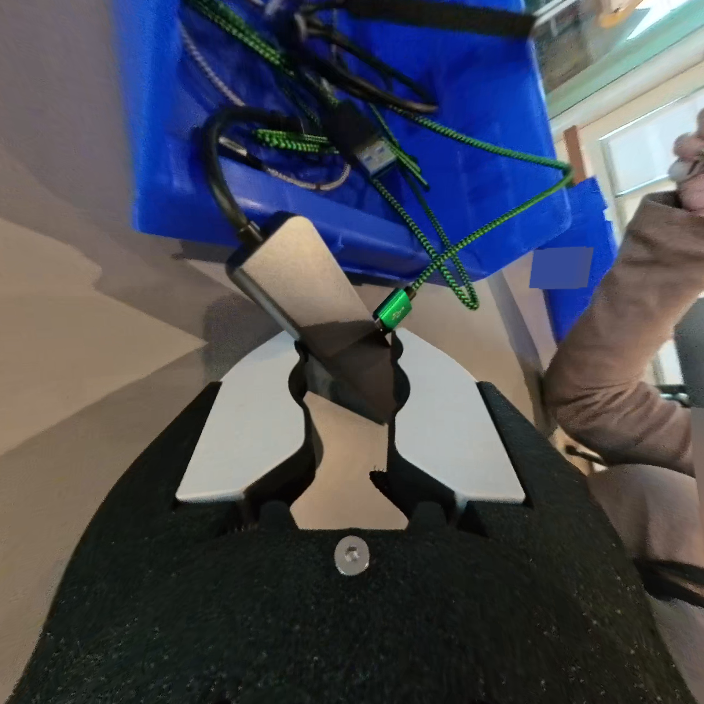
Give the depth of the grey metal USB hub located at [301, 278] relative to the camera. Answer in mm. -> ~93 mm.
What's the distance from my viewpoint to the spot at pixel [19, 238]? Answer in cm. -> ~8.8 cm.
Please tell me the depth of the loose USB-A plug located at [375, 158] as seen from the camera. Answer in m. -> ~0.159 m.
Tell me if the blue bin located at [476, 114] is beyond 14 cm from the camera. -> Yes.
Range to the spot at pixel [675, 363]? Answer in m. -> ~3.084 m.
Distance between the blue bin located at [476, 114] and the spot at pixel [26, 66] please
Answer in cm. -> ~23.0 cm.
